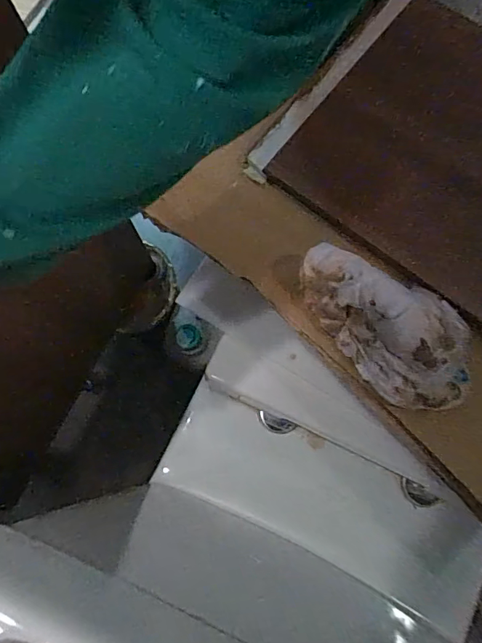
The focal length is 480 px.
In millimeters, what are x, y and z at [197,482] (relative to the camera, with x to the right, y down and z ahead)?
(-50, 186, 564)

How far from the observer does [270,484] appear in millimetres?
575

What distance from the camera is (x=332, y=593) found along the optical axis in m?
0.528

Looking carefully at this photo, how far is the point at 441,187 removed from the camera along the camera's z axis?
0.874 feet

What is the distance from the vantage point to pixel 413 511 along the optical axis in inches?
22.09

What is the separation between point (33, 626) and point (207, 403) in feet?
1.365

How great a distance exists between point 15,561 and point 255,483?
16.21 inches

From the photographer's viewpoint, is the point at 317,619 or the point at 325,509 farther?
the point at 325,509

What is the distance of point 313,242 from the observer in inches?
16.44

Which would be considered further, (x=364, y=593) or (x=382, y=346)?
(x=364, y=593)

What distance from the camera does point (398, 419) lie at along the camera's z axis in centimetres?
43.1

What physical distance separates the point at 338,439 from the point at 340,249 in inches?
10.05

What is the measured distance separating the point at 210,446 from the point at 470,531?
30.6 cm

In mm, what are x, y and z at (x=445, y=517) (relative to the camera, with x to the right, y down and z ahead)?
(230, 219, 551)

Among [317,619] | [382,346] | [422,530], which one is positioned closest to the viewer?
[382,346]

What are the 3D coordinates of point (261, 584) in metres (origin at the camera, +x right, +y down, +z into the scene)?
(0.022, 0.282, 0.530)

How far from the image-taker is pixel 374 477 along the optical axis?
56.5 centimetres

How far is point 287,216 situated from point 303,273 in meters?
0.071

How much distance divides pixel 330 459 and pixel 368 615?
0.510ft

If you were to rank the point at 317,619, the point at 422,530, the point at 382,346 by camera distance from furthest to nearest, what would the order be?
the point at 422,530 > the point at 317,619 > the point at 382,346

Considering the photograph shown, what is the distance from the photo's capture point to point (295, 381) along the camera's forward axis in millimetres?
554

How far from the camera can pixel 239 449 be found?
1.898 feet

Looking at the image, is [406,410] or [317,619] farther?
[317,619]
